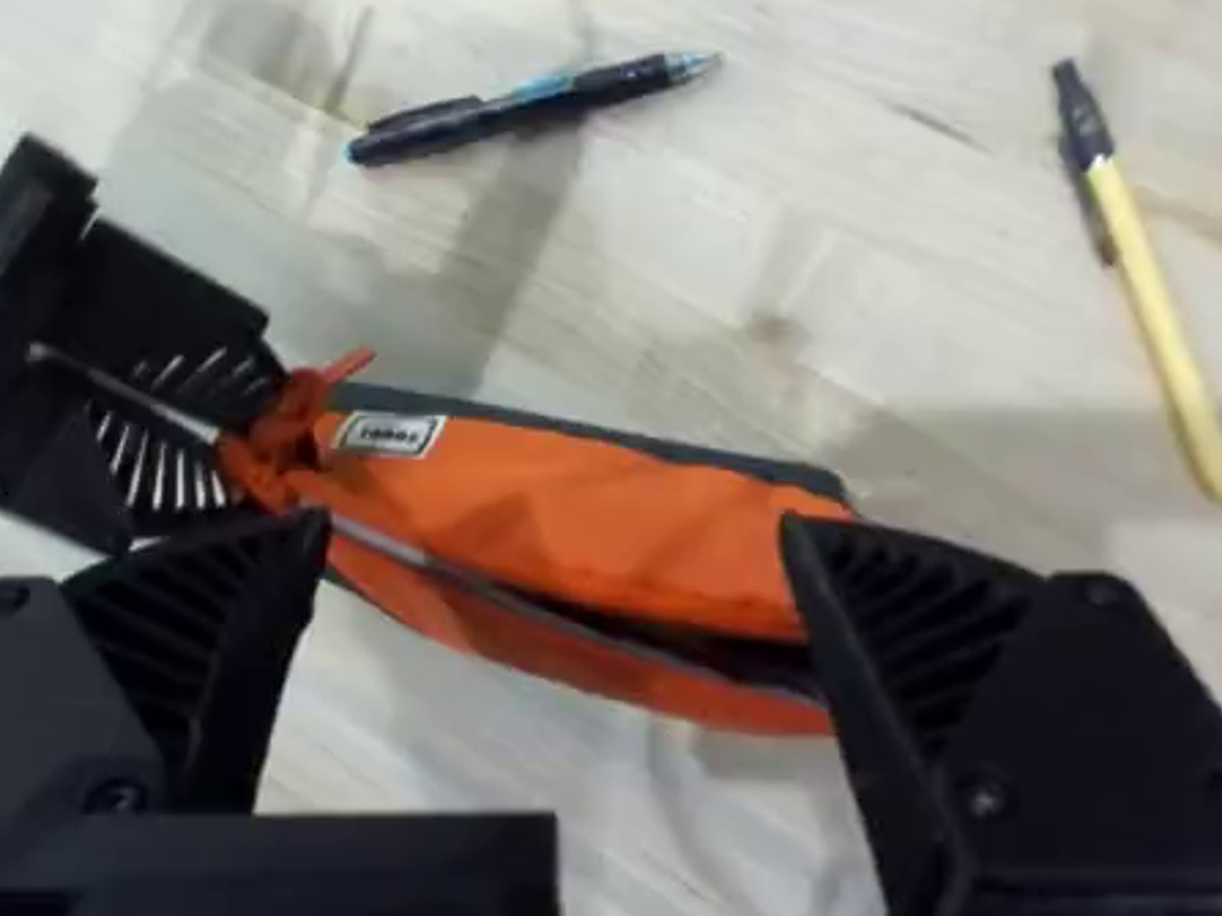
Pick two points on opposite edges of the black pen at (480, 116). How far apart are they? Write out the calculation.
Real span ≈ 14.4 cm
Endpoints: (348, 150), (720, 57)
Apparent span = √((720 − 348)² + (150 − 57)²) = 383 px
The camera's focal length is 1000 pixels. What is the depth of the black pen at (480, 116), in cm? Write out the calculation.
Distance from the camera = focal length × real span ÷ apparent span = 1000 × 14.4 ÷ 383 = 37.6 cm
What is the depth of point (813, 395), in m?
0.350
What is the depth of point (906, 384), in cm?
34.1
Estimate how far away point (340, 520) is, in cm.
30.1
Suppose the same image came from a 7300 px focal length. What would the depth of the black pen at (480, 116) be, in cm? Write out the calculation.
Distance from the camera = focal length × real span ÷ apparent span = 7300 × 14.4 ÷ 383 = 274.5 cm
